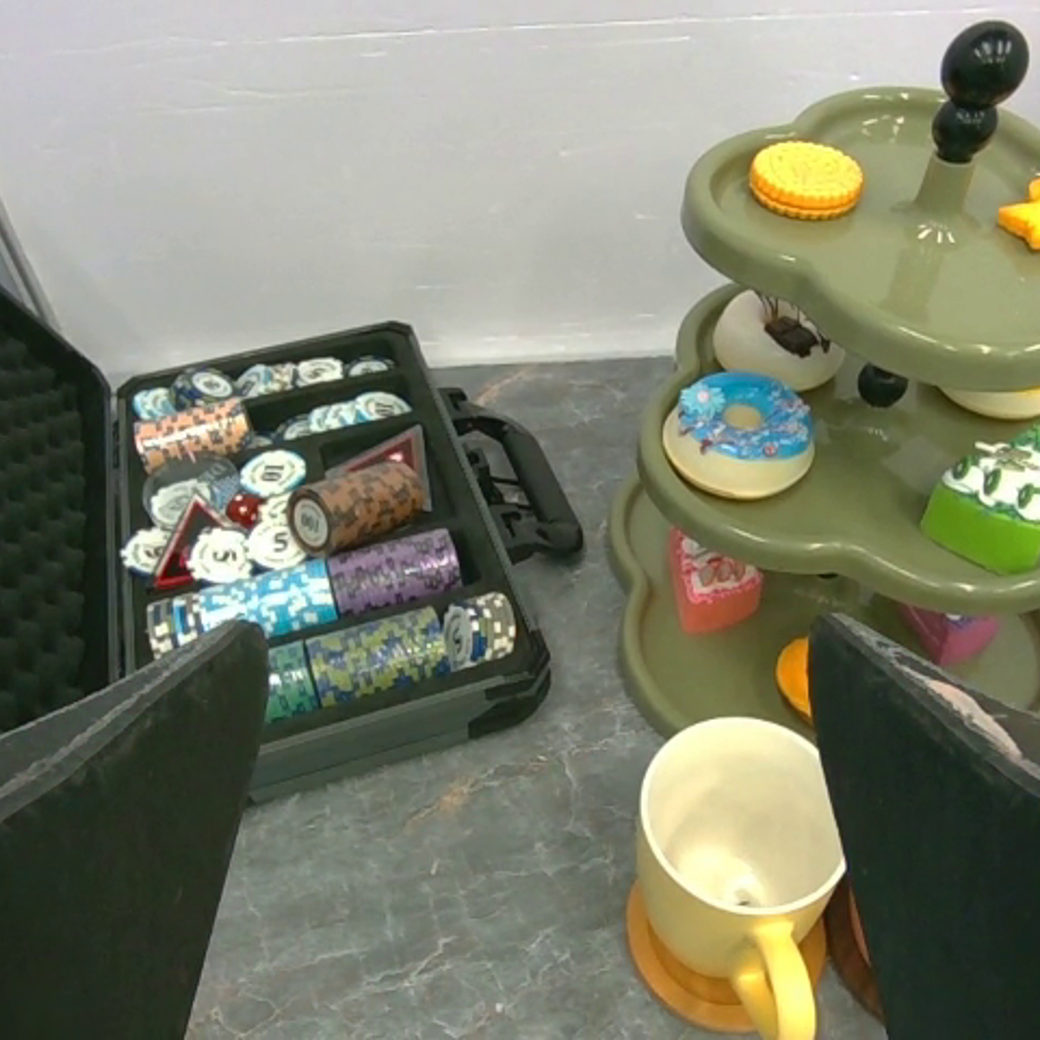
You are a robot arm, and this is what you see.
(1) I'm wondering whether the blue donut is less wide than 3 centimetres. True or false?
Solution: false
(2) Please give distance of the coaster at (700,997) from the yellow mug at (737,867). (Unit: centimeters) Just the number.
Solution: 5.7
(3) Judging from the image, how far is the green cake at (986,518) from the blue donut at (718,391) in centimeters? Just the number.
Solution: 12.8
